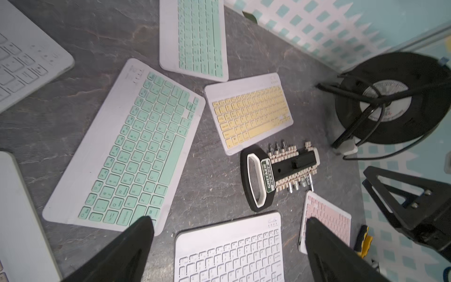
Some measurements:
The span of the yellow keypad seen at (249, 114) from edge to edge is 99 mm.
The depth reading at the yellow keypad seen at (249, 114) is 385 mm.
